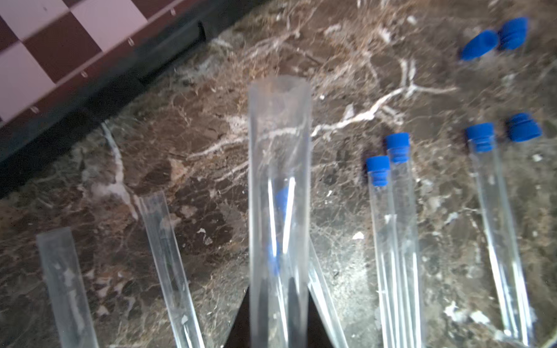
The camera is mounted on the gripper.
The surface at (212, 32) closer than the surface at (54, 90)?
A: Yes
B: No

B: No

What distance separates the surface at (54, 90) from the surface at (465, 311)?
A: 74.7 centimetres
B: 31.1 centimetres
C: 20.0 centimetres
D: 48.2 centimetres

B: 31.1 centimetres

What's the camera depth reading for the surface at (341, 198)?
A: 16.2 centimetres
B: 31.9 centimetres

A: 16.2 centimetres

Checking: how far is the surface at (166, 306) from my camera right now?
A: 6.9 centimetres
B: 3.4 centimetres
C: 13.9 centimetres

C: 13.9 centimetres

Estimate the distance from the camera to the surface at (465, 311).
A: 31.1 centimetres
B: 16.6 centimetres

B: 16.6 centimetres

The surface at (315, 212) is how far from the camera?
A: 15.8 centimetres
B: 26.5 centimetres
C: 9.4 centimetres

A: 15.8 centimetres

If I drew a straight line from the surface at (166, 306) to the surface at (315, 212), how long would it be?
A: 16.7 centimetres
B: 11.6 centimetres

B: 11.6 centimetres

Estimate how far from the lens the surface at (174, 119) is.
A: 22.7 centimetres
B: 15.1 centimetres

B: 15.1 centimetres

